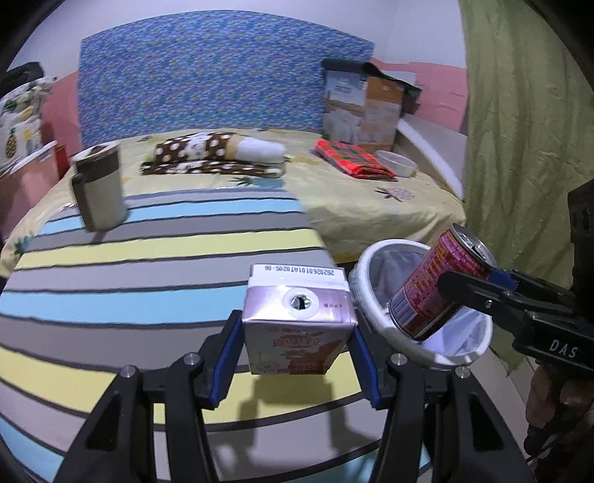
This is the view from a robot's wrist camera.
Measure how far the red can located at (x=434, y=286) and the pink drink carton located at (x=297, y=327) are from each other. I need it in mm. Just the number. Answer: 101
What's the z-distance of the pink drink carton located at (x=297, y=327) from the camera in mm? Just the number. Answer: 96
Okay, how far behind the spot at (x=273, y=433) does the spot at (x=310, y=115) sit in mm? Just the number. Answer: 1168
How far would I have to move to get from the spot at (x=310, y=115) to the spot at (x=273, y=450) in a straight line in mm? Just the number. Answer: 1606
